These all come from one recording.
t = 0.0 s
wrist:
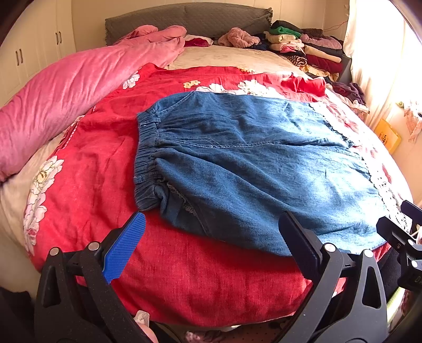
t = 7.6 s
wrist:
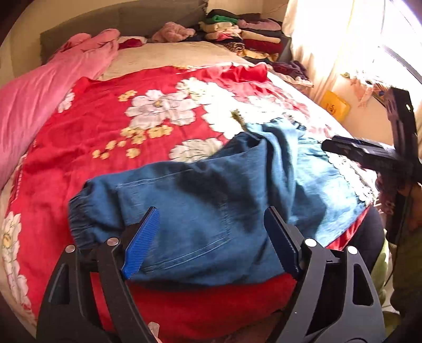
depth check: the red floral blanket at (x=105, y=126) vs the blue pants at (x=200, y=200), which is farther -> The red floral blanket.
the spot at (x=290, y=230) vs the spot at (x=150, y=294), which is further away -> The spot at (x=150, y=294).
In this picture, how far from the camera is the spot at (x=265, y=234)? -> 179 mm.
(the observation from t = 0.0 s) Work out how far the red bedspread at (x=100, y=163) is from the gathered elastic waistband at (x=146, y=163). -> 103 mm.
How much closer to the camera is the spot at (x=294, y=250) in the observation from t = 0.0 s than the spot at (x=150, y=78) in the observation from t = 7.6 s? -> 341 mm.
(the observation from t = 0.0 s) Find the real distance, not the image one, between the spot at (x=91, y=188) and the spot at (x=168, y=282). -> 176 mm.
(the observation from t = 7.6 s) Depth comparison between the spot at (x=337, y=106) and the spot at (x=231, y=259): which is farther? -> The spot at (x=337, y=106).
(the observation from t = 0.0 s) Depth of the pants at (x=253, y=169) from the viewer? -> 211 mm.
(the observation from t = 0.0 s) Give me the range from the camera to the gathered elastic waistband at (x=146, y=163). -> 207 mm.
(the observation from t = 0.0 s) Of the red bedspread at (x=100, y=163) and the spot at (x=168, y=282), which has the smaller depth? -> The spot at (x=168, y=282).
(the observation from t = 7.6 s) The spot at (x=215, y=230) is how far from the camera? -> 168 mm.
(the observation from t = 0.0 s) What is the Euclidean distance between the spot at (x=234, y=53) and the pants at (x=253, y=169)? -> 1192 mm.
